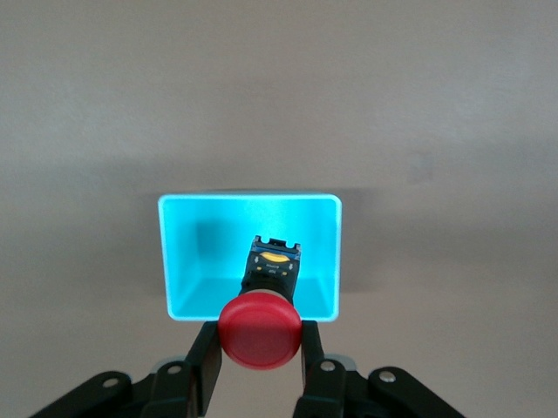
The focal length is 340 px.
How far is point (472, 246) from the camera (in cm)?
33.8
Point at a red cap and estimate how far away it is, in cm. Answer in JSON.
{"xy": [260, 326], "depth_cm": 14.8}
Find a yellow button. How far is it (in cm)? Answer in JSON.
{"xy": [272, 257], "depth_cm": 18.5}
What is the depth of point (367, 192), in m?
0.328
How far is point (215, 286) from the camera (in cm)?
33.3
